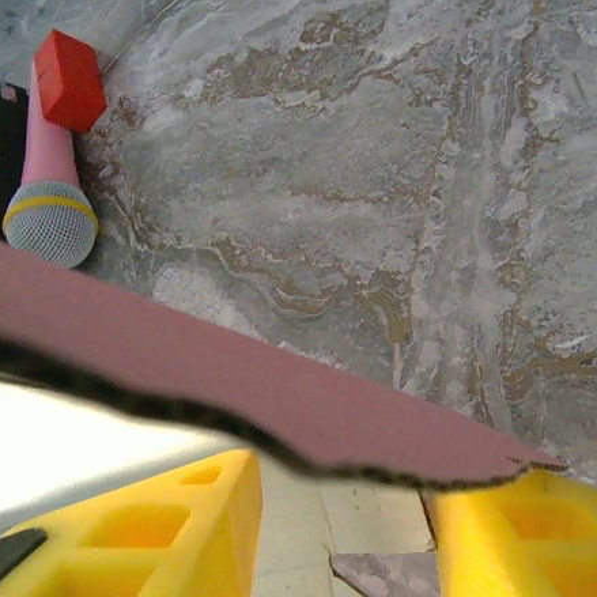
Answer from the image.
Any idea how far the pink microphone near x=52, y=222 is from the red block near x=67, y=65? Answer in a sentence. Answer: Going straight from the pink microphone near x=52, y=222 to the red block near x=67, y=65 covers 4.6 inches.
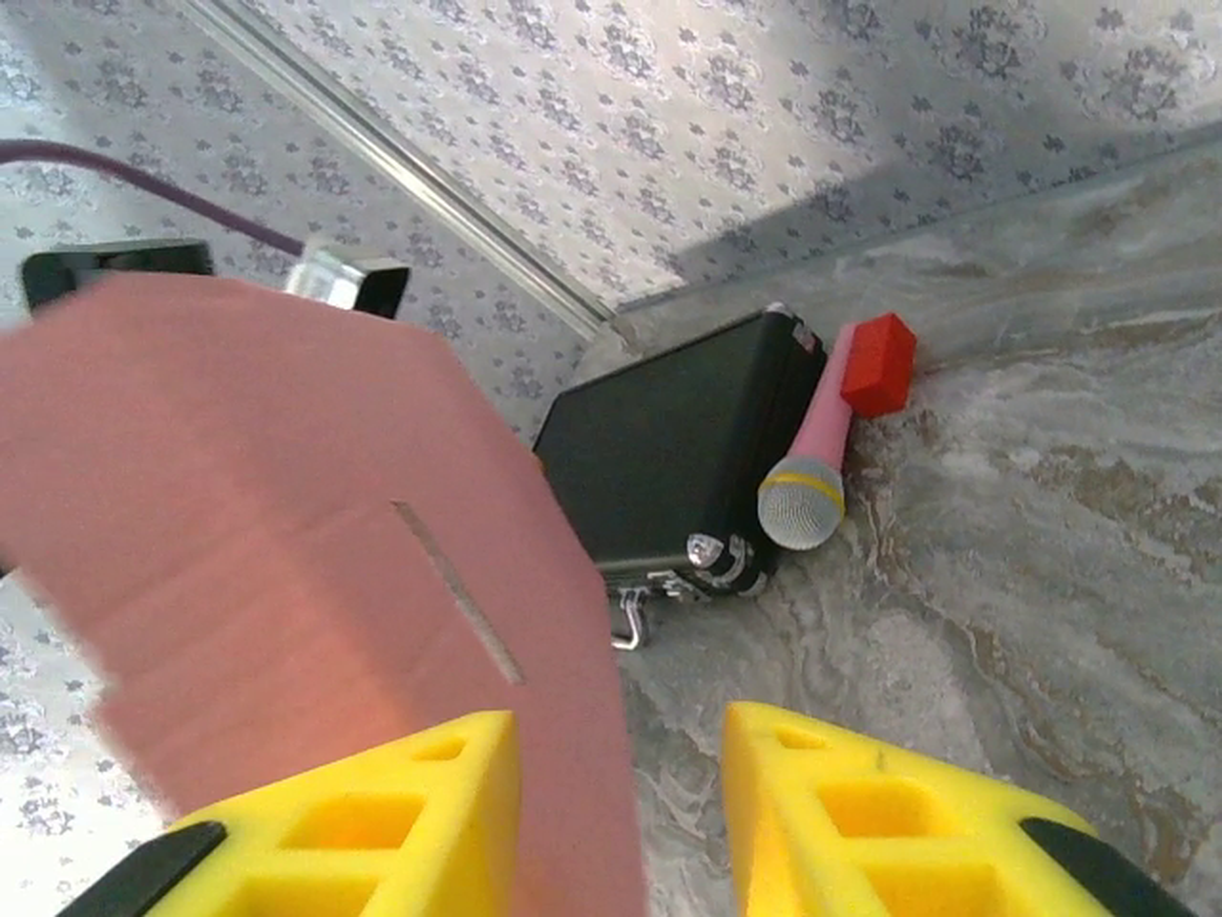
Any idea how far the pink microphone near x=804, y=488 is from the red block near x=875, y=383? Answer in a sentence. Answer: Going straight from the pink microphone near x=804, y=488 to the red block near x=875, y=383 covers 3.3 inches.
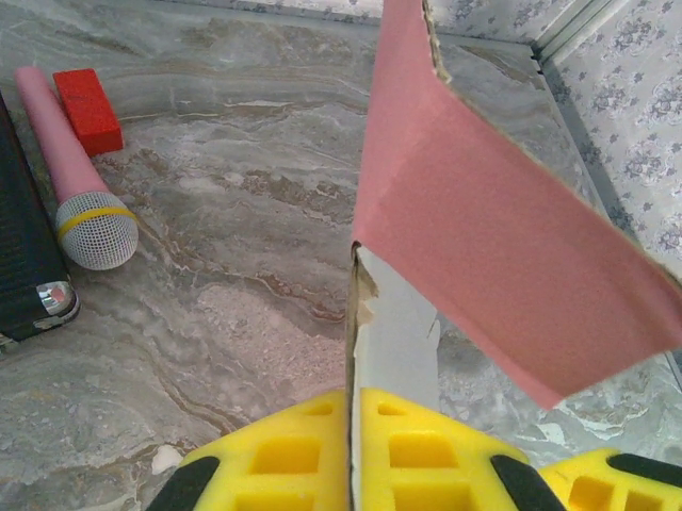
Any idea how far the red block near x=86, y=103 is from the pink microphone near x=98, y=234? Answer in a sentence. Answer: Going straight from the red block near x=86, y=103 to the pink microphone near x=98, y=234 covers 4.7 inches.
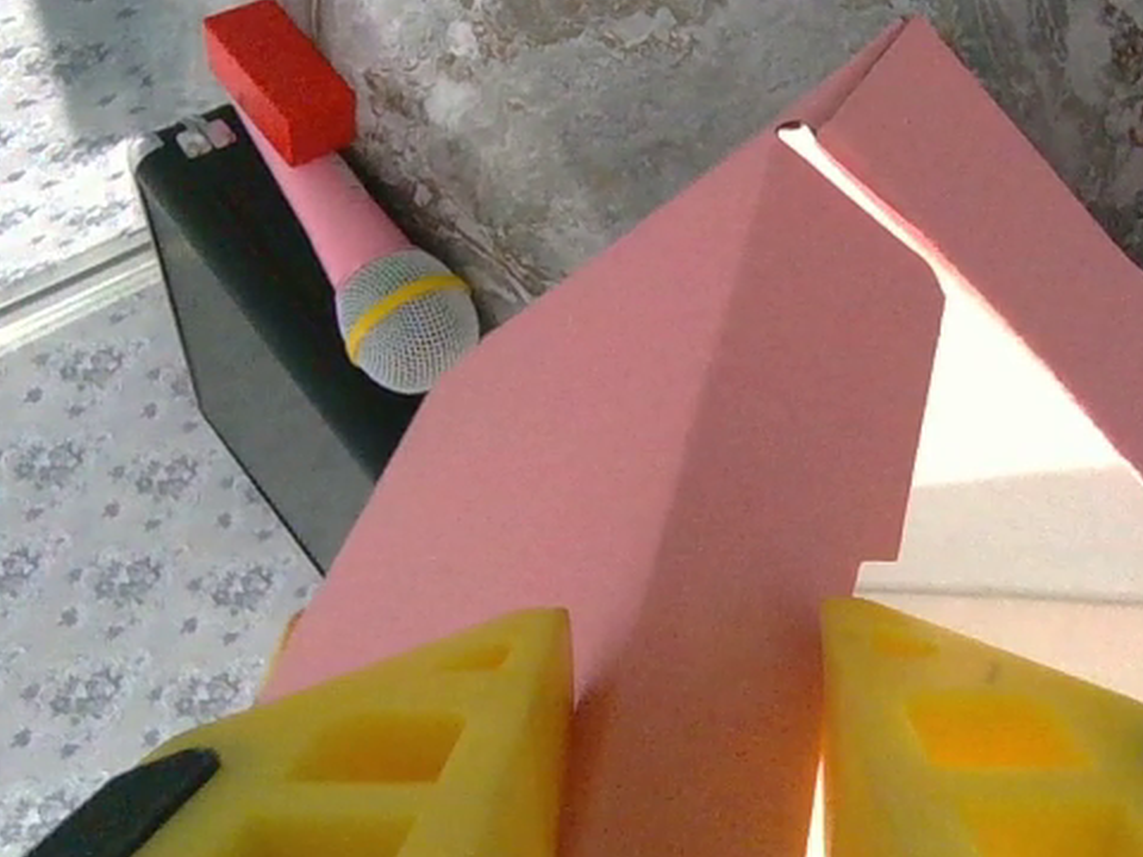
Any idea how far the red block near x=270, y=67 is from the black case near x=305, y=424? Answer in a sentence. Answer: Going straight from the red block near x=270, y=67 to the black case near x=305, y=424 covers 5.9 inches.
